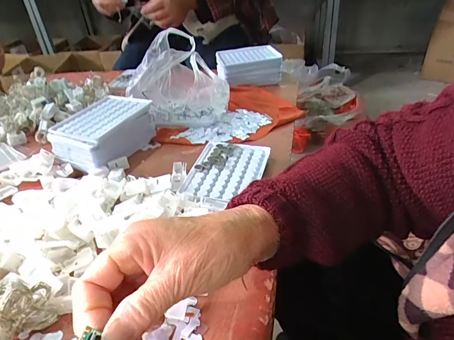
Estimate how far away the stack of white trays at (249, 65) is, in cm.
75.1
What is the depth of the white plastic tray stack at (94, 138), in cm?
51.2
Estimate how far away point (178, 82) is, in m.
0.534
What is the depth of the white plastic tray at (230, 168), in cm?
43.9
